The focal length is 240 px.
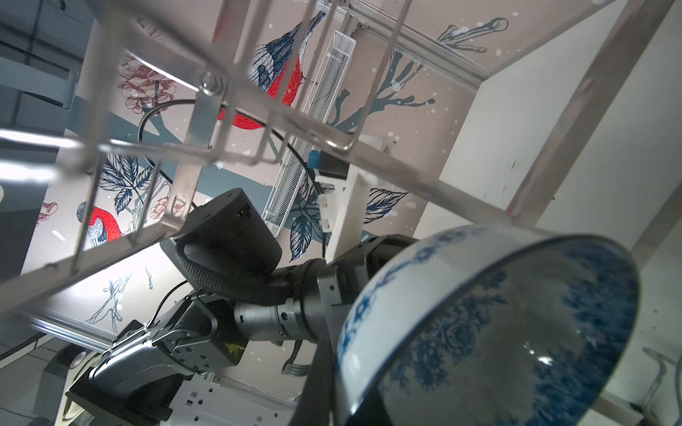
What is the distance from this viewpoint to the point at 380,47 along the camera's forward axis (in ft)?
2.039

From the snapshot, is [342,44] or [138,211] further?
[138,211]

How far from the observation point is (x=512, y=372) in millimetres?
117

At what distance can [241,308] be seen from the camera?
7.90 inches

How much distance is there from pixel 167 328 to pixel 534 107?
0.556 meters

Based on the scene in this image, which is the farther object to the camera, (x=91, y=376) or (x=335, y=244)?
(x=91, y=376)

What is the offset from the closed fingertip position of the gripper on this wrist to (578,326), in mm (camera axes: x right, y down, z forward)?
(101, -5, 6)

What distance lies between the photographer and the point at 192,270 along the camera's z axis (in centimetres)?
16.3

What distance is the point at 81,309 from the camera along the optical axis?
0.684 metres

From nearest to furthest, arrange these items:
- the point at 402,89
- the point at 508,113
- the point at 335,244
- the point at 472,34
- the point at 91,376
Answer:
the point at 335,244 < the point at 91,376 < the point at 508,113 < the point at 472,34 < the point at 402,89

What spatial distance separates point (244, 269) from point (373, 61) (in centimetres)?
62.6

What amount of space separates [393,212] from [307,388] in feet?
2.081

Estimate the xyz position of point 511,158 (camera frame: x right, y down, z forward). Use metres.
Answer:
(0.274, -0.077, 0.382)

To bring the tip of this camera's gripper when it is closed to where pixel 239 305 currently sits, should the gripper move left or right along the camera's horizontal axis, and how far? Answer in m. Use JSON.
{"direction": "left", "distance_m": 0.084}

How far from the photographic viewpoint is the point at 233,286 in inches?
6.69

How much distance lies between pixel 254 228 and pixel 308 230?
0.504 m

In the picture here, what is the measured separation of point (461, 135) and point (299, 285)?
1.832 feet

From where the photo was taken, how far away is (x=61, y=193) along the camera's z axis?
0.651 m

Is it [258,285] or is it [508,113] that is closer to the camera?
[258,285]

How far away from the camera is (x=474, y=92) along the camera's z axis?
0.639m

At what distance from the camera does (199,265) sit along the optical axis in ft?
0.537

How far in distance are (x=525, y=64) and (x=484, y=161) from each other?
0.596ft

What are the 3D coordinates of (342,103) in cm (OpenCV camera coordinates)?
(0.8, -26.6, 63.9)

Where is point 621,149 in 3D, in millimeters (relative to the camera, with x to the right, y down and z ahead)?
(279, -56, 237)

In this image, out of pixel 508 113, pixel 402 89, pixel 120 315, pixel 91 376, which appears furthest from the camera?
pixel 120 315

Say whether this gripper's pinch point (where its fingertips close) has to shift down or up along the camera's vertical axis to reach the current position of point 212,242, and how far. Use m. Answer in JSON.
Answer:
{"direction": "up", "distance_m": 0.030}

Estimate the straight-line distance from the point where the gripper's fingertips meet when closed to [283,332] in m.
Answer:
0.108
